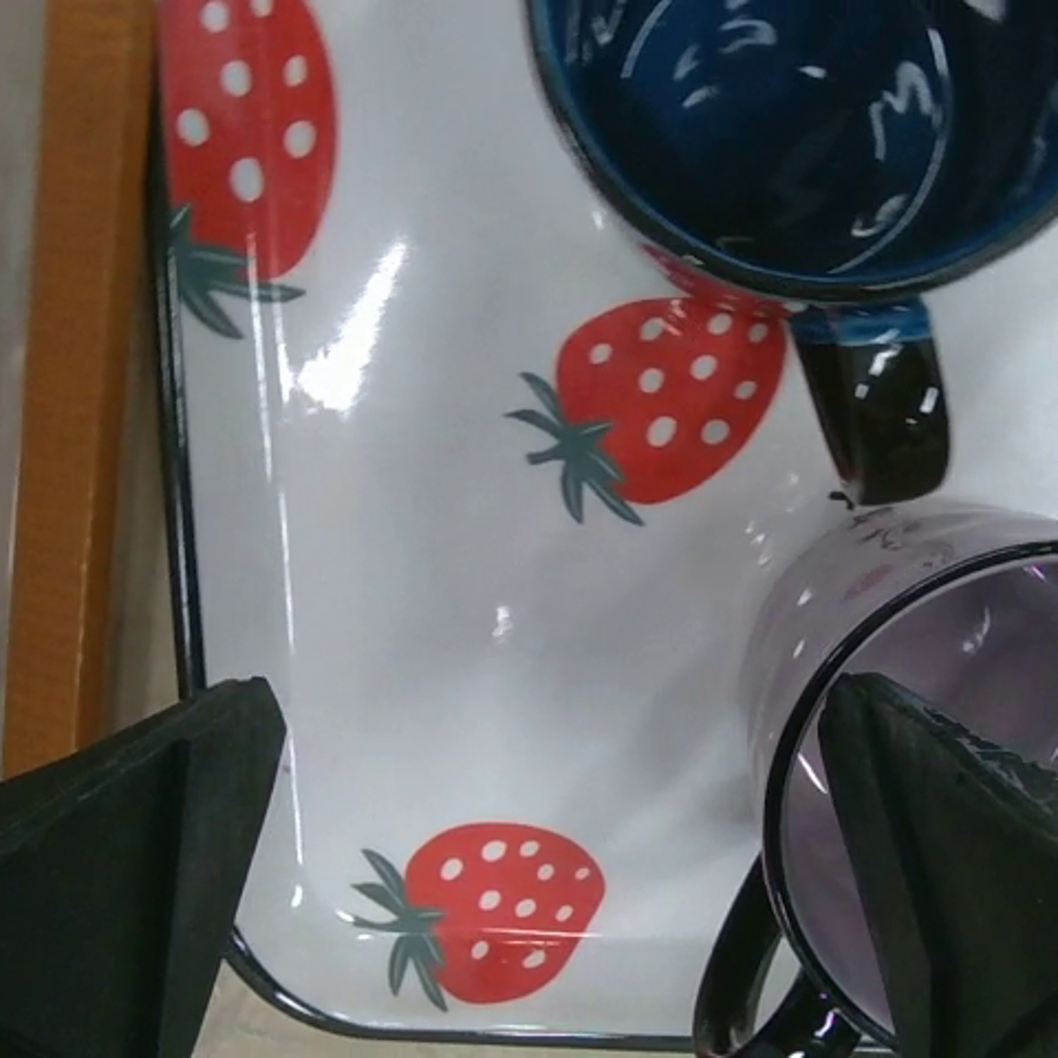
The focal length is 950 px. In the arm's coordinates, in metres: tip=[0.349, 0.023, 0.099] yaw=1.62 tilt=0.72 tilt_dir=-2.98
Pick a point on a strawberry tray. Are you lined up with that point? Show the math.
Strawberry tray: at (488, 616)
Spot straight below the gripper: (603, 602)
Error right in the picture: about -0.028 m
Error up in the picture: about -0.004 m
Picture right, in the arm's axes = (cos(yaw), sin(yaw)) = (cos(1.62), sin(1.62)) = (-0.049, 0.999)
Picture up, in the arm's axes = (-sin(yaw), cos(yaw)) = (-0.999, -0.049)
Move = error right * picture right + error up * picture up = -0.028 * (-0.049, 0.999) + (-0.004) * (-0.999, -0.049) = (0.005, -0.028) m
New position = tip + move = (0.349, 0.023) + (0.005, -0.028) = (0.354, -0.005) m
Distance to move = sqrt(0.005^2 + (-0.028)^2) = 0.028 m
Lined up (within 0.02 m)? 0.028 >= 0.02, so no
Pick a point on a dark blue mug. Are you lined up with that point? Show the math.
Dark blue mug: at (832, 144)
Spot straight below the gripper: (603, 602)
Error right in the picture: about 0.051 m
Error up in the picture: about 0.104 m
Picture right, in the arm's axes = (cos(yaw), sin(yaw)) = (cos(1.62), sin(1.62)) = (-0.049, 0.999)
Picture up, in the arm's axes = (-sin(yaw), cos(yaw)) = (-0.999, -0.049)
Move = error right * picture right + error up * picture up = 0.051 * (-0.049, 0.999) + 0.104 * (-0.999, -0.049) = (-0.106, 0.046) m
New position = tip + move = (0.349, 0.023) + (-0.106, 0.046) = (0.243, 0.069) m
Distance to move = sqrt((-0.106)^2 + 0.046^2) = 0.116 m
Lined up (within 0.02 m)? 0.116 >= 0.02, so no
